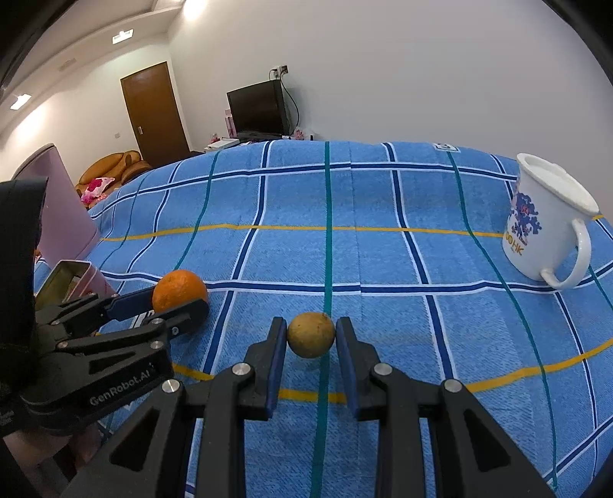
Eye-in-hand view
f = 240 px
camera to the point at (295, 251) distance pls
approximately 20.9 centimeters
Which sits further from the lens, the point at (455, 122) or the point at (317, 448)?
the point at (455, 122)
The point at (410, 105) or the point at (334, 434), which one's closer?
the point at (334, 434)
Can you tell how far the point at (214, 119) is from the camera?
approximately 240.0 centimeters
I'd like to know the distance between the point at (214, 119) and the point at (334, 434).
approximately 323.7 centimeters
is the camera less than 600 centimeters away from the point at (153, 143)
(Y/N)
Y
